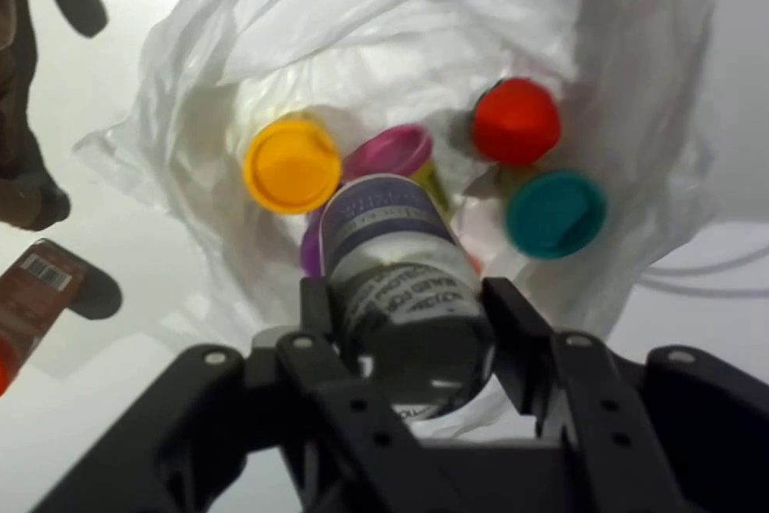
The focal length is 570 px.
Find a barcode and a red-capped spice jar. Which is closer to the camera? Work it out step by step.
Barcode: pixel (46, 272), depth ≈ 37.4 cm
Red-capped spice jar: pixel (11, 315), depth ≈ 33.2 cm
Depths: 33.2 < 37.4
Closer: red-capped spice jar
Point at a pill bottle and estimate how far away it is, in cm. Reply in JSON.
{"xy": [397, 253], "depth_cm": 15.3}
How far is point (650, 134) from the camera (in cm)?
30.2
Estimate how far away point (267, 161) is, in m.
0.303
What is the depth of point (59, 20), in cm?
32.7
